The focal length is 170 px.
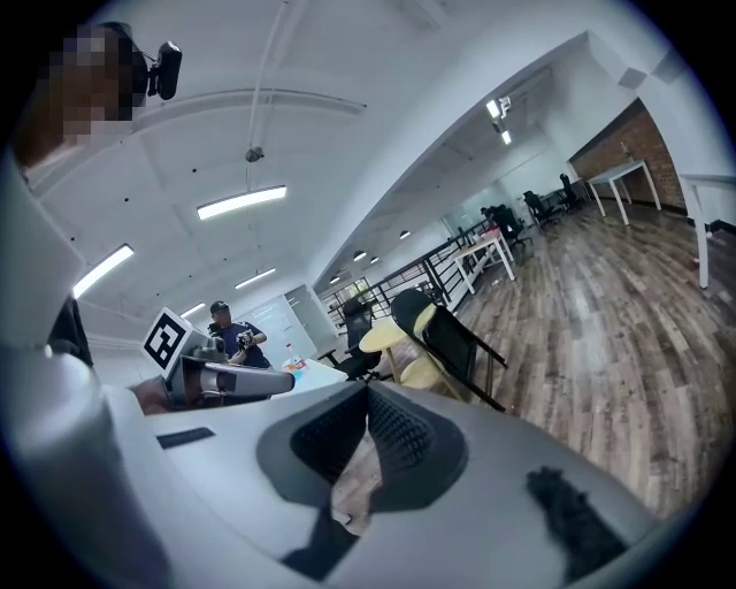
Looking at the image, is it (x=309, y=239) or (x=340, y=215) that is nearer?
(x=340, y=215)

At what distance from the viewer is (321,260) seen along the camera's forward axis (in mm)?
4802

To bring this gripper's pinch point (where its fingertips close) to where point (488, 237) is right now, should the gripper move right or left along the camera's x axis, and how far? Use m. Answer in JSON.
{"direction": "right", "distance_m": 1.925}

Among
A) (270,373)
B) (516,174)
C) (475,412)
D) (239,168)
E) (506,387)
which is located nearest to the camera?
(475,412)

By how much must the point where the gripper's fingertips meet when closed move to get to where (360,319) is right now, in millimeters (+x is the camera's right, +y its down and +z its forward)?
(-127, 230, 1848)

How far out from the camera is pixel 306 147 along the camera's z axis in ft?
7.368

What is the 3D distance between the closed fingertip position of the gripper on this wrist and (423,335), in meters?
0.855

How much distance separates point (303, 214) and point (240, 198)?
2.493 m

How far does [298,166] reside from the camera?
253.8cm

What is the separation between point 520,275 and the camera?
2.215 metres

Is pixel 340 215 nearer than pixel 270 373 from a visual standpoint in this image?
No

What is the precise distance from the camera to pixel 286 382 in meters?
0.178

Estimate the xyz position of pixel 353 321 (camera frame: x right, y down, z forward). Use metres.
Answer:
(-0.223, 0.324, 2.043)

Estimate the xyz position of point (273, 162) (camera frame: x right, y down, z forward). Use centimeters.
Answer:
(-162.2, -215.6, 219.5)

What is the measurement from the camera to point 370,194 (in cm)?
264.6

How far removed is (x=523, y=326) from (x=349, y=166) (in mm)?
3438

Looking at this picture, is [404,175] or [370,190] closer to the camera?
[404,175]

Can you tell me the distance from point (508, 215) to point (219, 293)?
809.5 cm

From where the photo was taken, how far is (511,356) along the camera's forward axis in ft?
3.657

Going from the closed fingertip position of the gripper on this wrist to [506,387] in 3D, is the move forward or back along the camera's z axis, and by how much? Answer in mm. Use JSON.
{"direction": "forward", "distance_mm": 804}

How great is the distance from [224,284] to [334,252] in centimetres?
362.8

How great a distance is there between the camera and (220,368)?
0.477 ft

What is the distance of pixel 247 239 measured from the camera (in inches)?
147.29

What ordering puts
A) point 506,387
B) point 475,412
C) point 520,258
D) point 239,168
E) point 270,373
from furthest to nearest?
point 520,258 > point 239,168 > point 506,387 > point 270,373 > point 475,412

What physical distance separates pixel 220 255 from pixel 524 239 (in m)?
7.766

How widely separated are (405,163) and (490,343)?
94.34 inches

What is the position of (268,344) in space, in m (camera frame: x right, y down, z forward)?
(-3.221, 1.556, 4.794)
